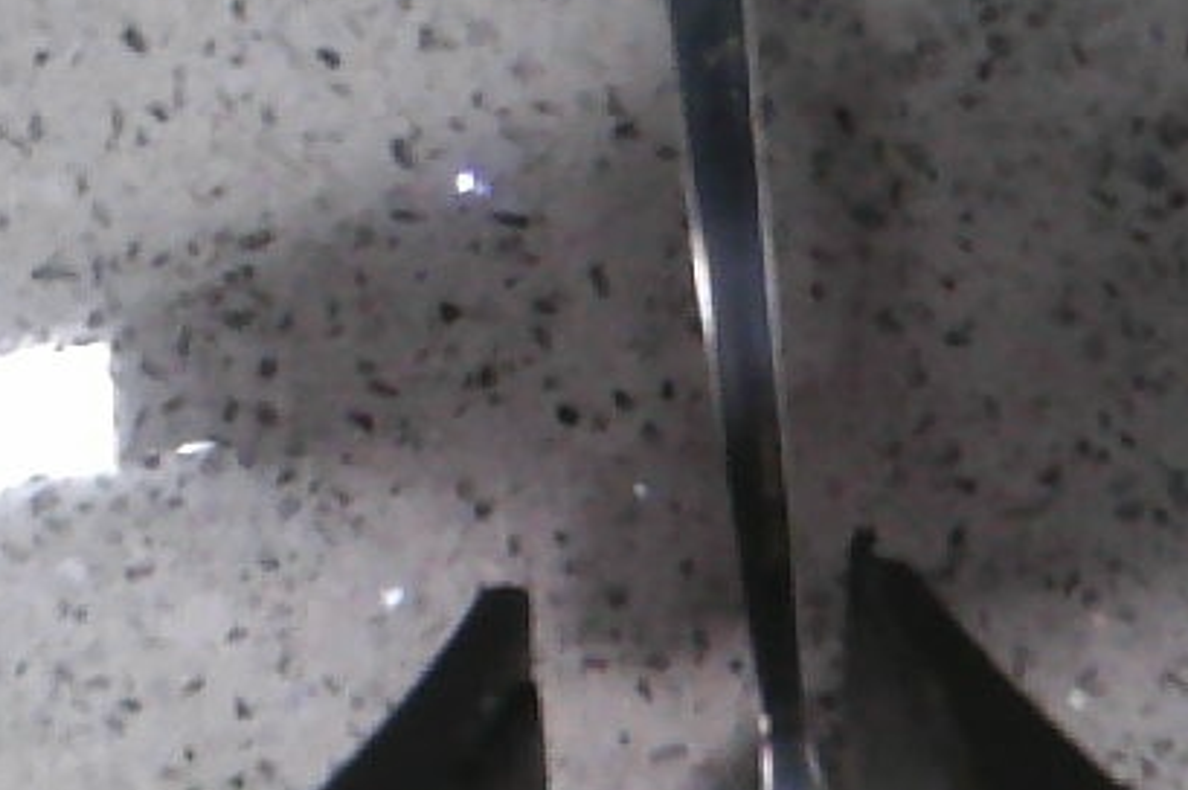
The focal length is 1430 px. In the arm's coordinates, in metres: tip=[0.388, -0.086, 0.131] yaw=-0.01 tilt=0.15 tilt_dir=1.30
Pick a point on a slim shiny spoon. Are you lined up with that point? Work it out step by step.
Slim shiny spoon: at (736, 358)
Going straight down, the gripper lands at: (694, 569)
Offset right in the image ~ 0.004 m
Offset up in the image ~ 0.022 m
Image right, in the arm's axes = (cos(yaw), sin(yaw)) = (cos(-0.01), sin(-0.01)) = (1.000, -0.010)
Image up, in the arm's axes = (-sin(yaw), cos(yaw)) = (0.010, 1.000)
Move = offset right * image right + offset up * image up = 0.004 * (1.000, -0.010) + 0.022 * (0.010, 1.000) = (0.004, 0.022) m
Target = tip + move = (0.388, -0.086) + (0.004, 0.022) = (0.392, -0.064) m
Distance to move = sqrt(0.004**2 + 0.022**2) = 0.022 m
Lined up (within 0.02 m)? 0.022 >= 0.02, so no
